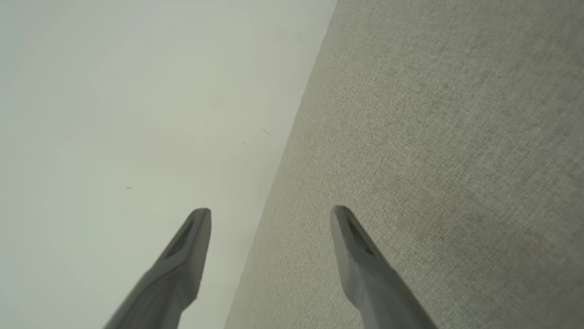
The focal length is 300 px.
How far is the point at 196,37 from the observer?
1.742 ft

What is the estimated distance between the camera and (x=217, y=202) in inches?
26.62

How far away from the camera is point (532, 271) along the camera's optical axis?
110 millimetres

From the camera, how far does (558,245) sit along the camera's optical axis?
10.5 centimetres

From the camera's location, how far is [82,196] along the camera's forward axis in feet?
2.04

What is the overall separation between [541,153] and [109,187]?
0.70 m

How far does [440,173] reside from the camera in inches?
6.19

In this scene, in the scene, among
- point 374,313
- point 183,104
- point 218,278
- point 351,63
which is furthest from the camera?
point 218,278

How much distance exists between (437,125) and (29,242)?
86.8cm

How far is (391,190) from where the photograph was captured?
188mm

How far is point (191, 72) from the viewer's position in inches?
21.78

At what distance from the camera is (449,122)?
0.526 feet

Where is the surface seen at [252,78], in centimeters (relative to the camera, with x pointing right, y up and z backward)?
(-7.2, 15.5, -57.2)

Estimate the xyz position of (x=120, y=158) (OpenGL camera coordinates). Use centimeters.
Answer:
(-34.7, 1.3, -59.9)

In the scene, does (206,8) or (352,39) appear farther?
(206,8)

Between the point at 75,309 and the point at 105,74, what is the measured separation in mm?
611

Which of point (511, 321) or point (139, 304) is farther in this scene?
point (511, 321)

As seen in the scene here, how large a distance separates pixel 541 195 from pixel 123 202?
710 mm

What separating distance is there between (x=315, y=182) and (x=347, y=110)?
0.07 metres

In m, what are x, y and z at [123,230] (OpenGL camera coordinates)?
(-0.399, -0.155, -0.676)

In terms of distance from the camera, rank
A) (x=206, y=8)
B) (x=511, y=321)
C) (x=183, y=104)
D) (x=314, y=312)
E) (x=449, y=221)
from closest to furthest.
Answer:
1. (x=511, y=321)
2. (x=449, y=221)
3. (x=314, y=312)
4. (x=206, y=8)
5. (x=183, y=104)

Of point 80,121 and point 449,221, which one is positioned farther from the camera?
point 80,121

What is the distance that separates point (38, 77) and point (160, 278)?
621mm
